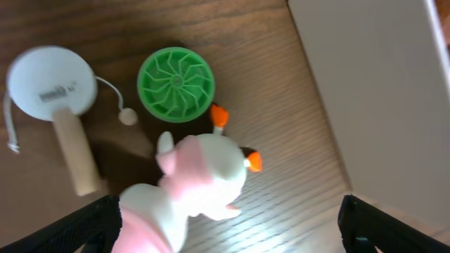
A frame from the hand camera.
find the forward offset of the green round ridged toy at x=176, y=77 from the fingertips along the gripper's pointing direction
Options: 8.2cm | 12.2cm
8.2cm

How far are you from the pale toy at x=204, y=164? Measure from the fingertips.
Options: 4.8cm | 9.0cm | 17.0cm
4.8cm

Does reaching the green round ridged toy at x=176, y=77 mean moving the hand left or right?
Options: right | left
left

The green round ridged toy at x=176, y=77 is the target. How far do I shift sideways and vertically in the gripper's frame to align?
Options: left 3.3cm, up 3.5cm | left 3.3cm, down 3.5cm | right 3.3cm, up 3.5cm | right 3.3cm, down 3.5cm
left 3.3cm, up 3.5cm

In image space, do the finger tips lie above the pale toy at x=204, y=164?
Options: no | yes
no

